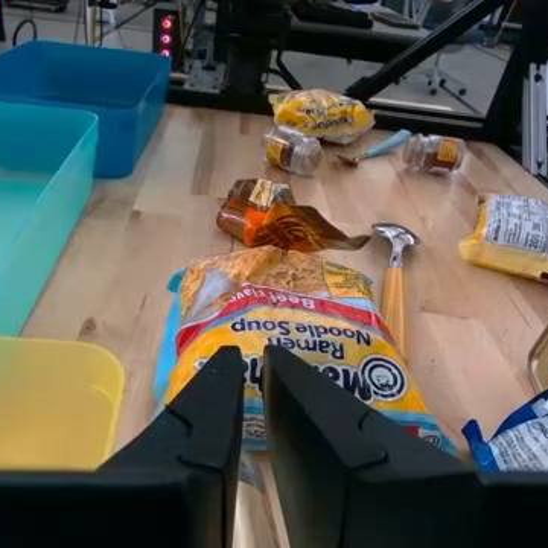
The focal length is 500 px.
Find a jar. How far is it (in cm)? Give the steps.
Location: (434, 151)
Opposite edges: (404, 149), (461, 158)
Size in pixels = sqrt((461 - 404)^2 + (158 - 149)^2) = 58 px
Real size: about 6.2 cm
Distance from the camera = focal length * real size / size in pixels = 500 * 6.2 / 58 = 53.4 cm
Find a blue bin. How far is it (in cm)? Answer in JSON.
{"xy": [102, 81], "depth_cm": 65.1}
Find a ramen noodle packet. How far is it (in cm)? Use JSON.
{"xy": [538, 241], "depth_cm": 37.3}
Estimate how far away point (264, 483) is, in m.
0.220
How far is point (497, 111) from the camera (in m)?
0.674
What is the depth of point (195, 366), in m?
0.217
